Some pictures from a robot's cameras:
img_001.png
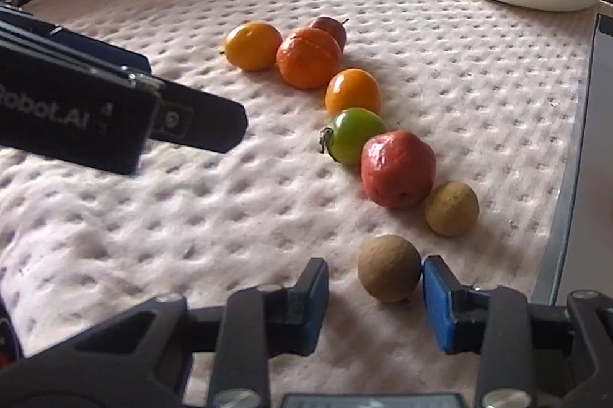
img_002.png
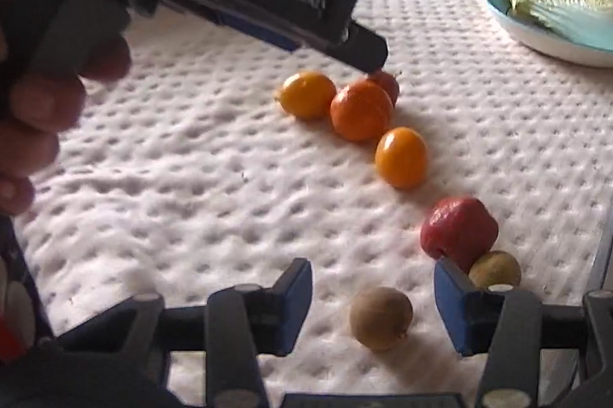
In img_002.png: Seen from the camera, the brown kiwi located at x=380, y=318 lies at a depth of seventeen centimetres.
